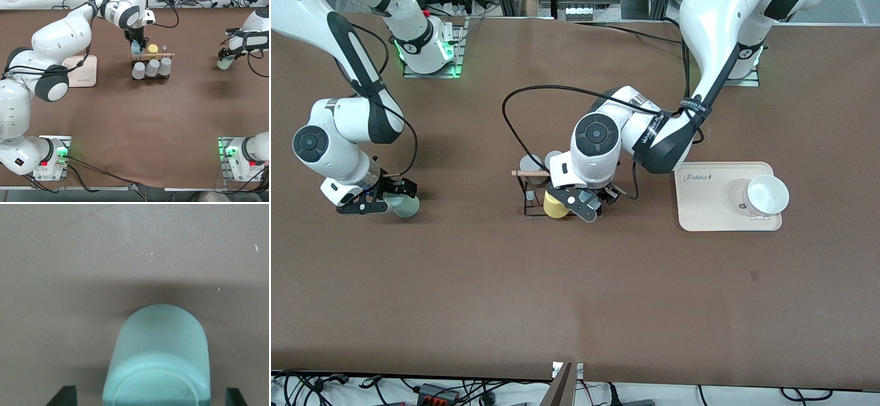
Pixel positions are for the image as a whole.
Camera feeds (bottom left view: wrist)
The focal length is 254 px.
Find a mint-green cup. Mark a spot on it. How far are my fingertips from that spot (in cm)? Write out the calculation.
Where the fingertips would meet: pixel (153, 393), depth ≈ 16.4 cm
Mint-green cup: pixel (158, 376), depth ≈ 12.2 cm
Forward = object depth − fingertip depth = 12.2 − 16.4 = -4.2 cm
Right of the fingertips ≈ 0.5 cm
Down from the fingertips ≈ -2.4 cm
Distance = √(forward² + right² + down²) = √((-4.2)² + 0.5² + (-2.4)²) = 4.9 cm
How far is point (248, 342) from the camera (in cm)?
20.5
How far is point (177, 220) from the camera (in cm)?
18.9
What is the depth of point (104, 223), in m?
0.190
